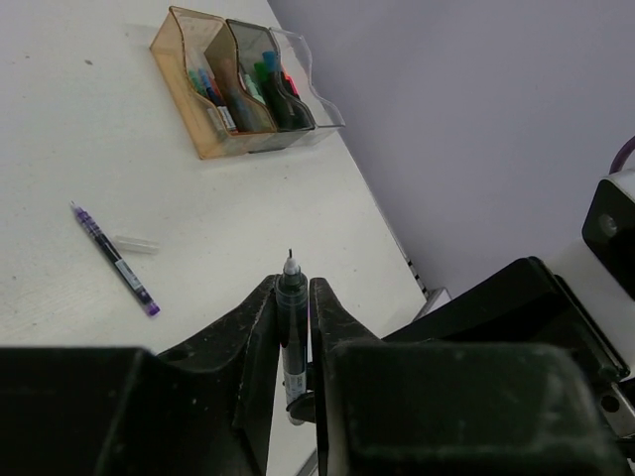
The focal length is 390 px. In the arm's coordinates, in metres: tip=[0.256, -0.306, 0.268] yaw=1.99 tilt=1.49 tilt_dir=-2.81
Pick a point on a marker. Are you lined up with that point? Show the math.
Marker: at (84, 218)
Where the gripper would land if it went straight down: (81, 384)
Error right in the image: about -0.041 m
Error up in the image: about 0.131 m
Image right, in the arm's axes = (cos(yaw), sin(yaw)) = (cos(1.99), sin(1.99)) = (-0.407, 0.913)
Image up, in the arm's axes = (-sin(yaw), cos(yaw)) = (-0.913, -0.407)
Move = error right * image right + error up * image up = -0.041 * (-0.407, 0.913) + 0.131 * (-0.913, -0.407) = (-0.103, -0.091) m
Target = tip + move = (0.256, -0.306) + (-0.103, -0.091) = (0.153, -0.397) m
Distance to move = sqrt((-0.103)^2 + (-0.091)^2) = 0.137 m
Lined up (within 0.02 m)? 0.137 >= 0.02, so no
